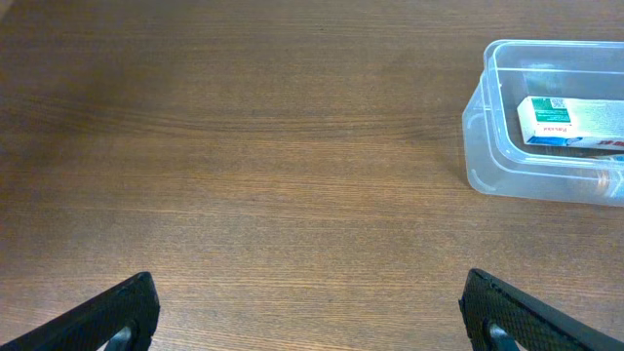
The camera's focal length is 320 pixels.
To center on the container near (485, 171), the arm must translate right.
The axial distance from the jaws to the white-and-green box near (575, 119) is 26.4 cm.
The container near (485, 171) has a depth from the camera of 31.6 cm.
